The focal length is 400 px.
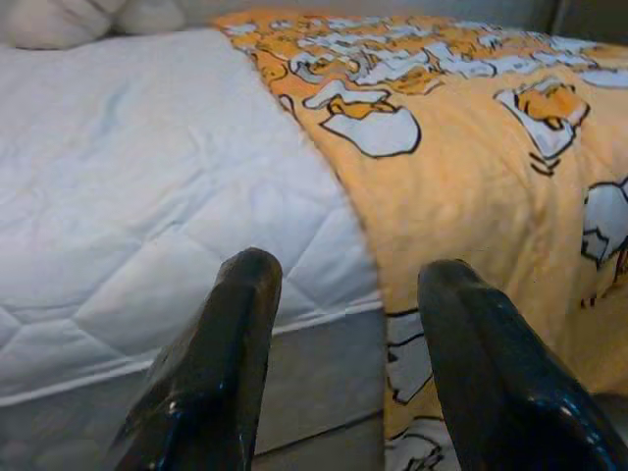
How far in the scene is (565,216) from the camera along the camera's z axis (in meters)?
0.469

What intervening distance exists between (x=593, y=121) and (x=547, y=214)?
0.566 ft

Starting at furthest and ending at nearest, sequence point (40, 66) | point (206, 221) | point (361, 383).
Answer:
point (40, 66) → point (361, 383) → point (206, 221)

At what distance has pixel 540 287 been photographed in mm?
477

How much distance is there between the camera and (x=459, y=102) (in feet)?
1.901

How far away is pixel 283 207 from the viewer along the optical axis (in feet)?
1.366

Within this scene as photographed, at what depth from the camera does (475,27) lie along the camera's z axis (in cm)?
113.5

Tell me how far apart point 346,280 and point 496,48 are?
2.602 ft

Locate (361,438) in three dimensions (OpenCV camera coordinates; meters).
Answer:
(0.061, 0.289, 0.581)

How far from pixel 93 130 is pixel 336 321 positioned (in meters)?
0.429

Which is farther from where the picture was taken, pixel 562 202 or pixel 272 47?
pixel 272 47

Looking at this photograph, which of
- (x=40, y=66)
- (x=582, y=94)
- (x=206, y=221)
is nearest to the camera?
(x=206, y=221)

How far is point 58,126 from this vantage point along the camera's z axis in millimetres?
571

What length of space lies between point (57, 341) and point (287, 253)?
0.698ft

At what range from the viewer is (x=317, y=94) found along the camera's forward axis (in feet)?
2.063

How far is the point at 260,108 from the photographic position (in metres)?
0.618

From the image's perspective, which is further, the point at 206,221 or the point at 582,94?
the point at 582,94

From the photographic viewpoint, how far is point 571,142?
19.46 inches

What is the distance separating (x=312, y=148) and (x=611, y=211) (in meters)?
0.378

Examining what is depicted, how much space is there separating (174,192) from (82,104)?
0.368 metres

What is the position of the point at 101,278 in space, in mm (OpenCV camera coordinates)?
(-195, 35, 356)

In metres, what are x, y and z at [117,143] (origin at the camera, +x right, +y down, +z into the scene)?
(-0.264, -0.124, 0.517)

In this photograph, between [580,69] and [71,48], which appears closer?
[580,69]
